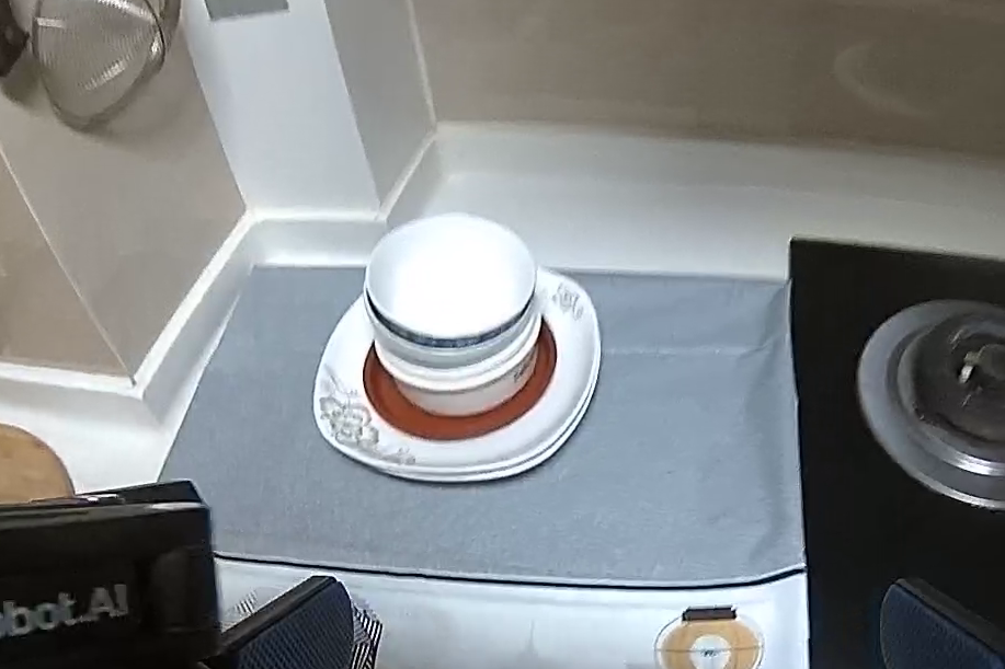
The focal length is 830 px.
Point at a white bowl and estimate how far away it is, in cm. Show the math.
Location: (452, 283)
Edge pixels: (365, 290), (536, 283)
Size in pixels = √((536 - 365)² + (290 - 283)²) = 171 px
True size ≈ 11.9 cm
Depth = focal length · true size / size in pixels = 830 · 11.9 / 171 = 57.8 cm
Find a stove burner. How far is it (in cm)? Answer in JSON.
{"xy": [974, 401], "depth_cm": 55.3}
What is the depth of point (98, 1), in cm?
42.9
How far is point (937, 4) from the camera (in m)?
0.619
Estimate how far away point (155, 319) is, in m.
0.611
